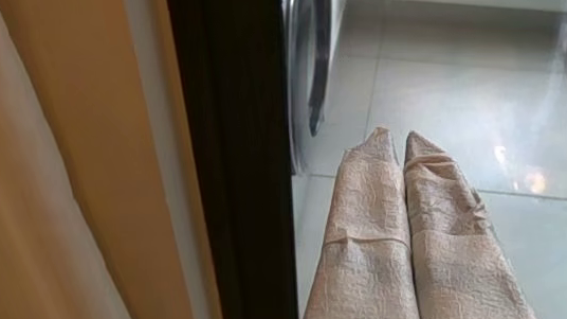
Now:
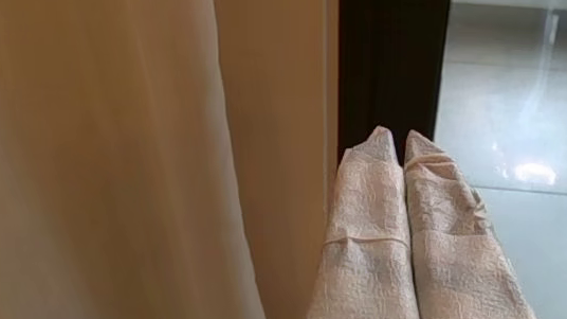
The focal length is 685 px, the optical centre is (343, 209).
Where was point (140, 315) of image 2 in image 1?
out of view
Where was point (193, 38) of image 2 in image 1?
out of view
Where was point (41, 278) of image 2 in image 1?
out of view
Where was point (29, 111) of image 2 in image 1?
out of view
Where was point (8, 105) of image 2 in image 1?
out of view
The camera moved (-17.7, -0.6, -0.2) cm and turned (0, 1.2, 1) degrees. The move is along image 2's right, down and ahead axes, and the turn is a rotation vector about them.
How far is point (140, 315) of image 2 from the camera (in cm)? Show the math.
Same point in image 1: out of view, so can't triangulate
Depth ≈ 73.5 cm
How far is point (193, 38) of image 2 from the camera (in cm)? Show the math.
Same point in image 1: out of view, so can't triangulate
Depth ≈ 51.7 cm
